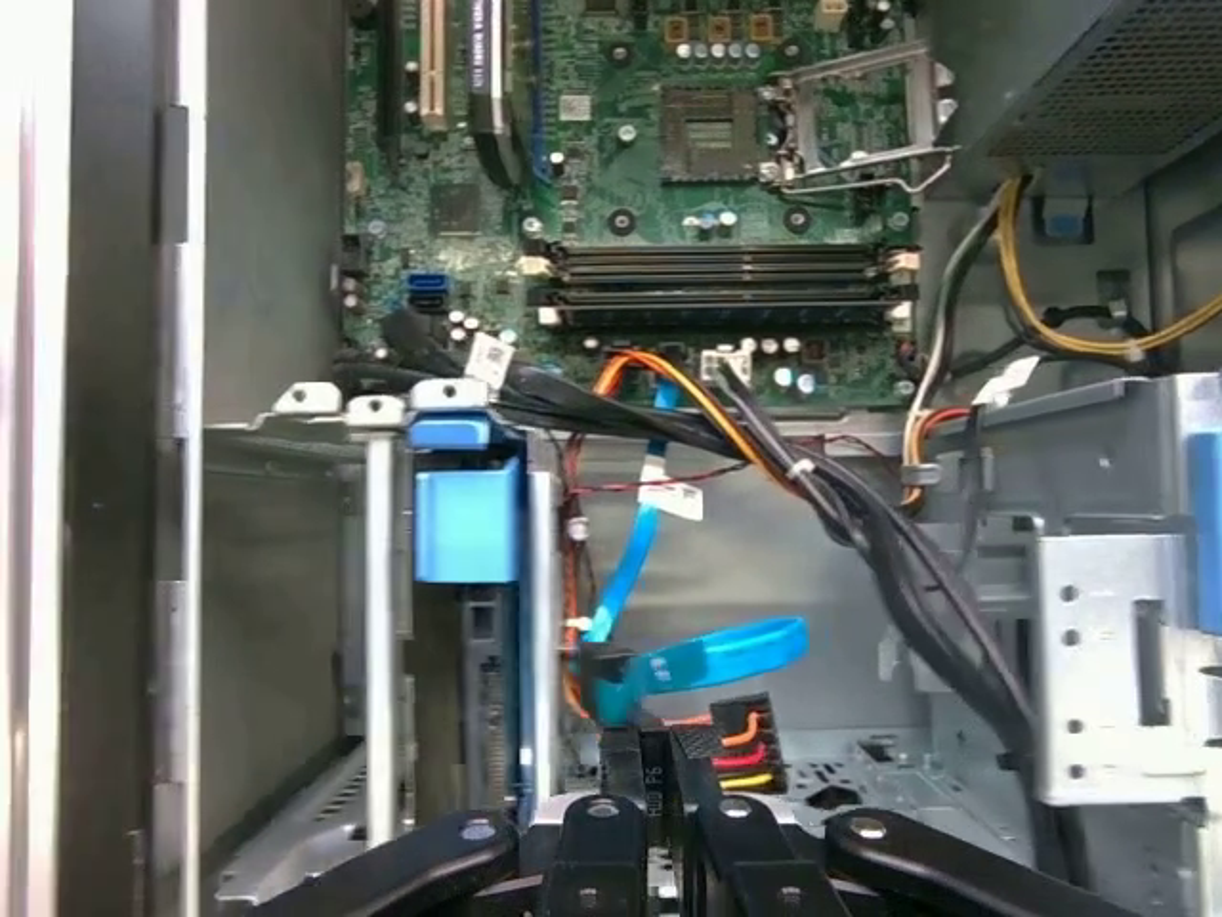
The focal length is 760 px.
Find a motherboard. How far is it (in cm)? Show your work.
Position in the image: (566, 190)
Opposite edges: (346, 208), (913, 208)
Size in pixels = 913 − 346 = 567 px
Actual size ≈ 24.3 cm
Distance from the camera = focal length × actual size ÷ size in pixels = 760 × 24.3 ÷ 567 = 32.6 cm
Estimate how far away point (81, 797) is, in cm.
15.9
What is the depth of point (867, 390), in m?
0.32
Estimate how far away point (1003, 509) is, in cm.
25.2
